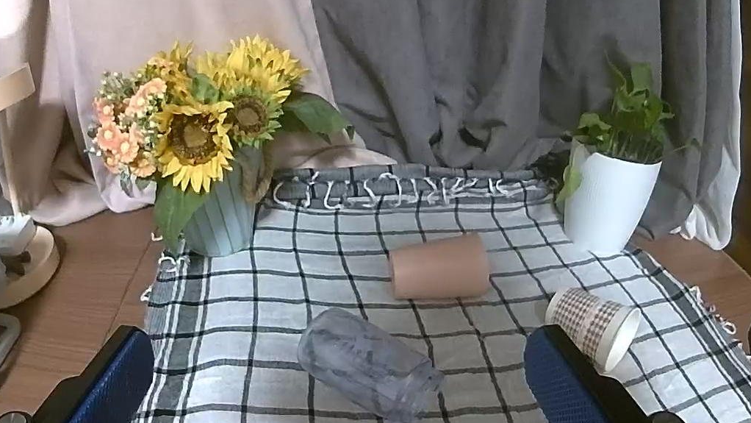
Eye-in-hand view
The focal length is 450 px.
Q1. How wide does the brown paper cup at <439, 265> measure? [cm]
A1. 7.1

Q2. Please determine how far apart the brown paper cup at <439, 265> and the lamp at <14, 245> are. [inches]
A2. 22.6

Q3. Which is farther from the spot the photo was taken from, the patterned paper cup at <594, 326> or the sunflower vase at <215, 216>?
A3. sunflower vase

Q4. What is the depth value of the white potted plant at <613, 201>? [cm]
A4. 54.2

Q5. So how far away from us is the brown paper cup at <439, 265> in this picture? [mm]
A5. 494

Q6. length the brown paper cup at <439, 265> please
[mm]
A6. 111

